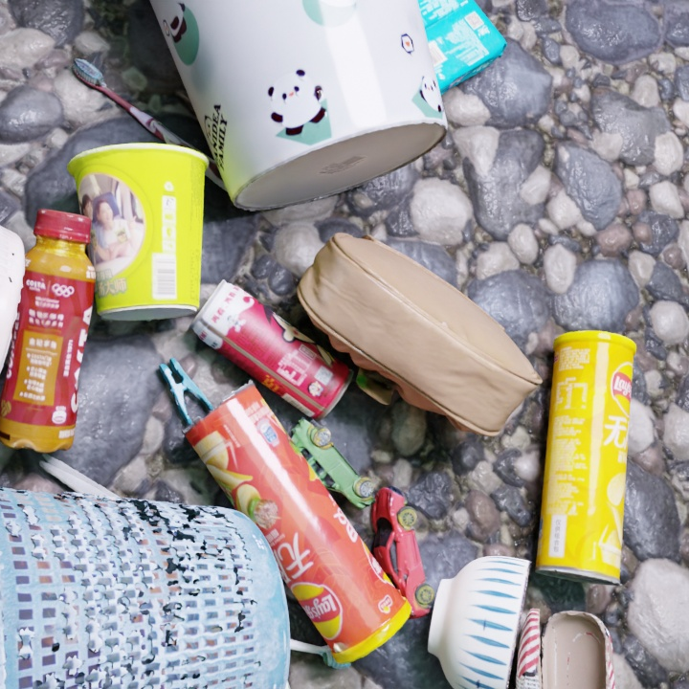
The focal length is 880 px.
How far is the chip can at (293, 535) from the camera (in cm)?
68.2
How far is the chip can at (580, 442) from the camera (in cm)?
76.9
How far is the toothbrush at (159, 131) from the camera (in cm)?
76.3
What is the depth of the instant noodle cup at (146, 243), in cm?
69.4
